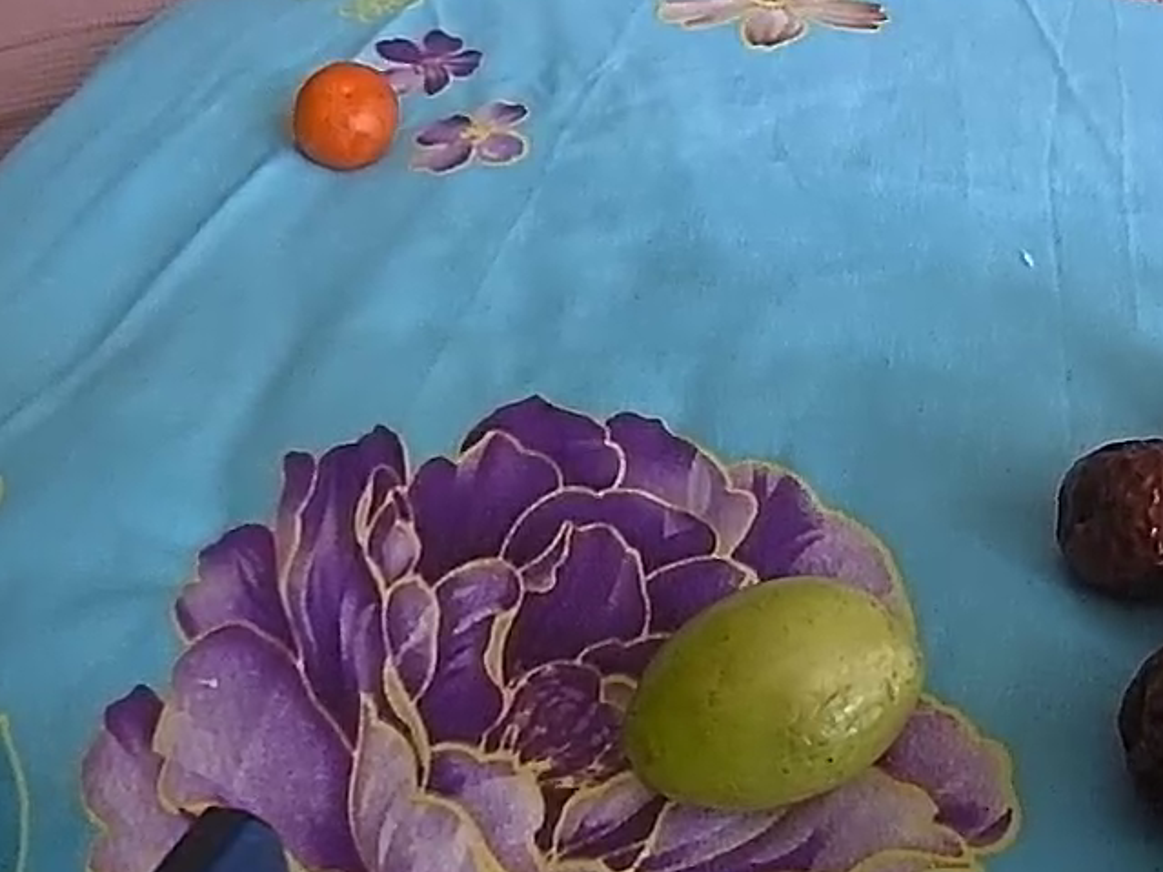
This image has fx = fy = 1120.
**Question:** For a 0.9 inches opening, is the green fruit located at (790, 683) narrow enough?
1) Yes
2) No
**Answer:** 2) No

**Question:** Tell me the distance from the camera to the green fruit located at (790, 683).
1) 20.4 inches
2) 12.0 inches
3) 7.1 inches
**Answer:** 3) 7.1 inches

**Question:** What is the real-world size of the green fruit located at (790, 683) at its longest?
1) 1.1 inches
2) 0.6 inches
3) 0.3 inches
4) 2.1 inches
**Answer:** 4) 2.1 inches

